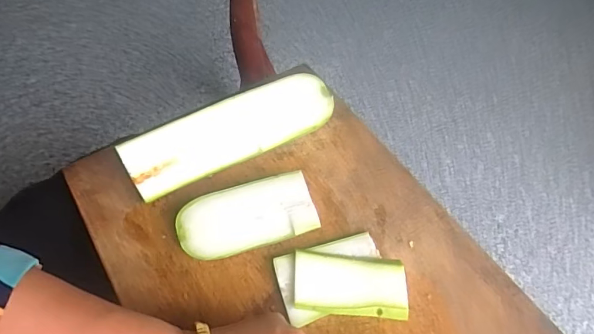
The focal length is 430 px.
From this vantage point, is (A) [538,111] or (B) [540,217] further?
(A) [538,111]

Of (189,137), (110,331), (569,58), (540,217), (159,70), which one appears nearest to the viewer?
(110,331)

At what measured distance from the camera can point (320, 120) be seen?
436 mm

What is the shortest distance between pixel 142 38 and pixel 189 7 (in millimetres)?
169

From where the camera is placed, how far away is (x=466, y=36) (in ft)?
4.077

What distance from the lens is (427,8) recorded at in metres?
1.323

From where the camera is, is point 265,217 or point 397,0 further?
point 397,0

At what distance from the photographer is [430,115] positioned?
1.047m

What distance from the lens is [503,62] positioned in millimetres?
1181

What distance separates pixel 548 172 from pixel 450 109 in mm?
263

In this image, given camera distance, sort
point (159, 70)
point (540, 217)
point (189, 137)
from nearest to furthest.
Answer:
1. point (189, 137)
2. point (540, 217)
3. point (159, 70)

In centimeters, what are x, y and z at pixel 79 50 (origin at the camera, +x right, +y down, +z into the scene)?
(-56.3, -30.3, 110.4)

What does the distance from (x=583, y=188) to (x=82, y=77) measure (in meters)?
1.198

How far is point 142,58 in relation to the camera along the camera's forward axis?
1094mm

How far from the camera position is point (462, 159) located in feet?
3.200

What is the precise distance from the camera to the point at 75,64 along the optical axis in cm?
106.7

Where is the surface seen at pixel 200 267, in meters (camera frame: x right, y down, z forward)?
(-0.085, 0.089, 0.377)

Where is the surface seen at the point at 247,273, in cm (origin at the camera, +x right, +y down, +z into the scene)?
(-4.4, 9.5, 37.7)

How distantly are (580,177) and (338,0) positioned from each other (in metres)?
0.806

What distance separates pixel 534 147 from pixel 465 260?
0.753m

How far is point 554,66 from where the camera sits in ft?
3.964

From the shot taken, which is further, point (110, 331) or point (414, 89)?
point (414, 89)

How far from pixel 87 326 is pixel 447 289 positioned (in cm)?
28.7
